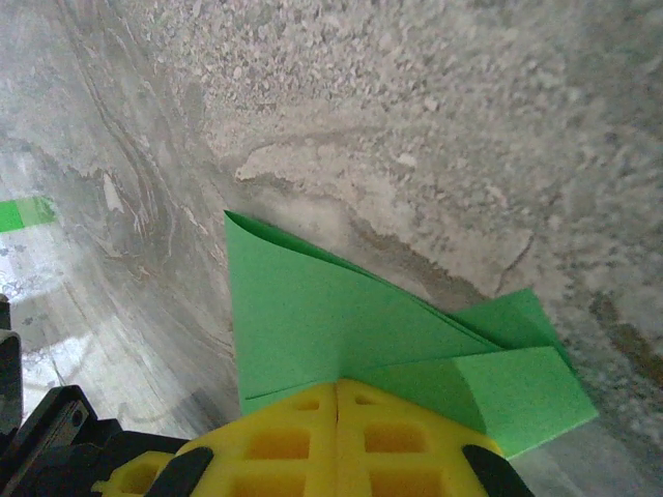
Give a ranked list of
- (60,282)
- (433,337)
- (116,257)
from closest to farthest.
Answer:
(433,337), (116,257), (60,282)

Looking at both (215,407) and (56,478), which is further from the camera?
(215,407)

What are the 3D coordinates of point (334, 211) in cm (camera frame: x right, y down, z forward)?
(0.0, -0.7, 8.0)

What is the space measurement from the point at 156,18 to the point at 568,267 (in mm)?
117

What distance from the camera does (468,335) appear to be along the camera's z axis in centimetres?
6.4

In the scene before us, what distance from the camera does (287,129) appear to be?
0.08 m

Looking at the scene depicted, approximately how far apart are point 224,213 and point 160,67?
0.05 meters

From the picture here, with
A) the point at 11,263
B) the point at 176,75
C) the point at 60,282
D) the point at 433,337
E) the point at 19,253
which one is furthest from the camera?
the point at 11,263

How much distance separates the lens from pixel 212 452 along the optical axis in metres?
0.06

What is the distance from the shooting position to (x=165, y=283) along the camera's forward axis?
16.3cm

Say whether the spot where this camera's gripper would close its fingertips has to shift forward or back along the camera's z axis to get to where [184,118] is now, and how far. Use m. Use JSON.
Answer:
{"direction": "forward", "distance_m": 0.019}

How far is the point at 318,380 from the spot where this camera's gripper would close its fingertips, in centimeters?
0.7

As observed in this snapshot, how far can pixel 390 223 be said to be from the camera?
7.1 centimetres

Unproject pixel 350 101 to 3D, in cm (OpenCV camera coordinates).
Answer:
(0.3, -2.5, 7.0)

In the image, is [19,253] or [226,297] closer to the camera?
[226,297]

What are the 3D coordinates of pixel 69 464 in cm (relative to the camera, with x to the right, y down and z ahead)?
(-8.4, 6.9, 12.8)

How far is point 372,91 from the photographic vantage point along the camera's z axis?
66 mm

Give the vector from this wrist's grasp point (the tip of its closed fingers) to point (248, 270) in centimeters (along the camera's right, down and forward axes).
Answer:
(-2.3, -3.0, 1.2)

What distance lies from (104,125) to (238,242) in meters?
0.10

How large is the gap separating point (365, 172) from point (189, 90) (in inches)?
2.49

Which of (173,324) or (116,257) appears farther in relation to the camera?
(116,257)

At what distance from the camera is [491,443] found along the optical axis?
2.54 inches

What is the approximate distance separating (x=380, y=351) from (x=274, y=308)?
0.109 ft

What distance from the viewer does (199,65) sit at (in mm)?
100

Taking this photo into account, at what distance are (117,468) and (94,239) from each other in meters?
0.14

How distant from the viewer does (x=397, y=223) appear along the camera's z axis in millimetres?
70

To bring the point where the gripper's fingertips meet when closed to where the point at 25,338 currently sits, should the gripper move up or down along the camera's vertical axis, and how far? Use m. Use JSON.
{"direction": "down", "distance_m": 0.105}
